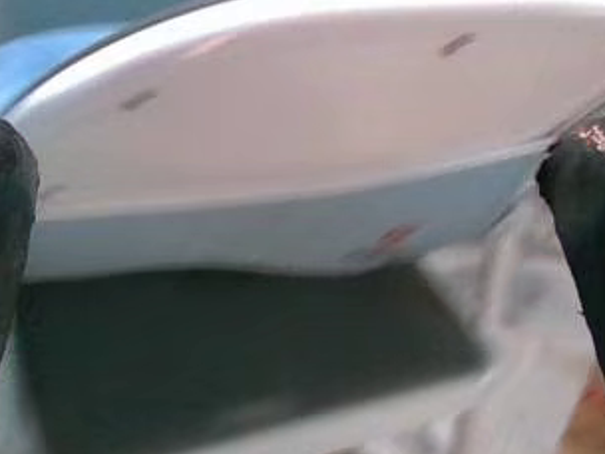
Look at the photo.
* **the surface at (124, 86) depth value:** 31.6 cm
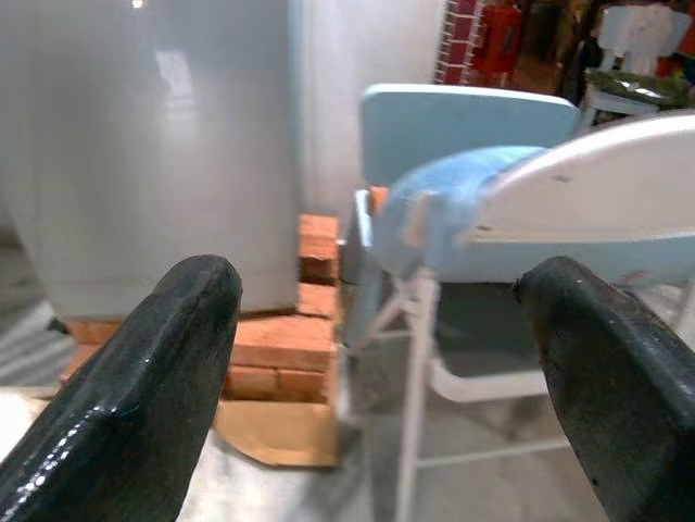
* **the surface at (237, 296) depth value:** 9.8 cm
